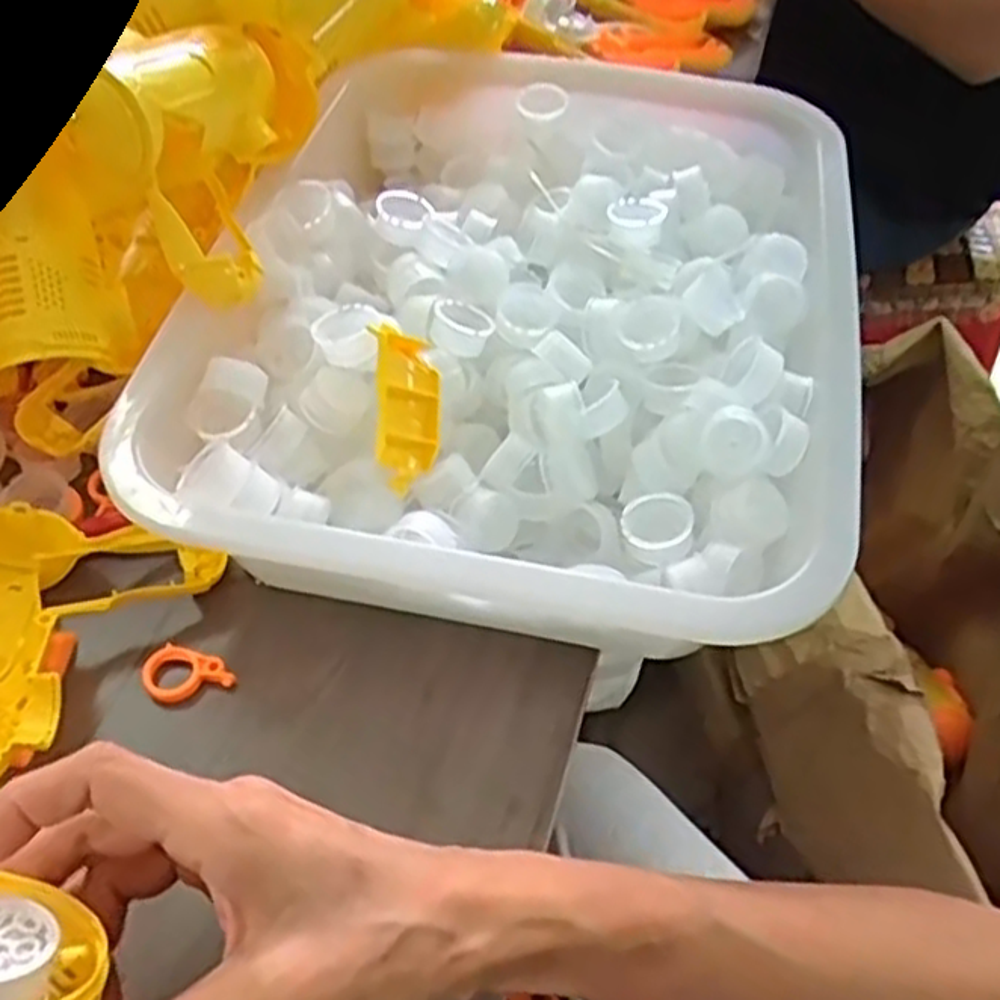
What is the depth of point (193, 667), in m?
0.417
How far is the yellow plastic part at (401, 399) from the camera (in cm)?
43.3
